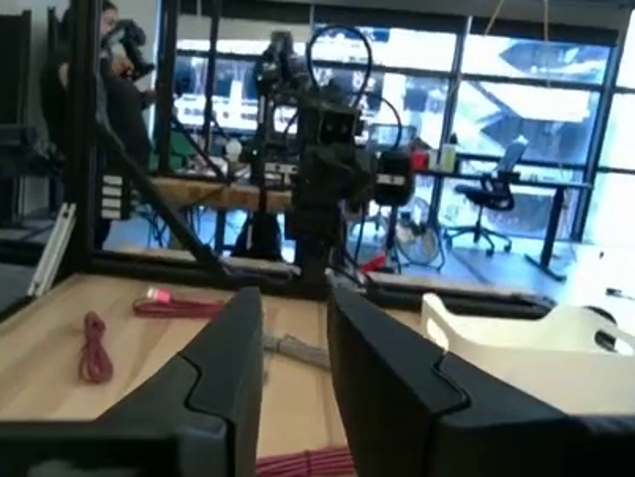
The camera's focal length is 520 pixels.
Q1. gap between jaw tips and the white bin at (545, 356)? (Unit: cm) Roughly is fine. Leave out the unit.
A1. 44

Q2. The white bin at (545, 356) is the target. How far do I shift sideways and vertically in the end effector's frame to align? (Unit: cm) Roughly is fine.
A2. 25 to the right, 21 down

